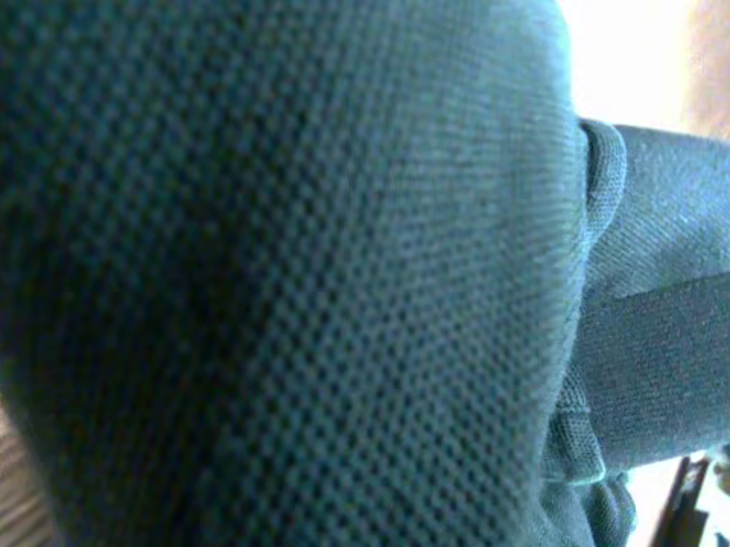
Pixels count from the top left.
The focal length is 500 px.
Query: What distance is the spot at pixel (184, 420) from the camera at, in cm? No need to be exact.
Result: 5 cm
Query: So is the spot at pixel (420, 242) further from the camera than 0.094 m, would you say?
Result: nope
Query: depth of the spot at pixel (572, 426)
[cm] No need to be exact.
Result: 10 cm
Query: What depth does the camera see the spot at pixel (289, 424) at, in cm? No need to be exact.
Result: 6 cm
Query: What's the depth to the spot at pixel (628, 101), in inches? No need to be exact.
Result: 10 in
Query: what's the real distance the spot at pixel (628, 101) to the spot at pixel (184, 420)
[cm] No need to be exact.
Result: 29 cm
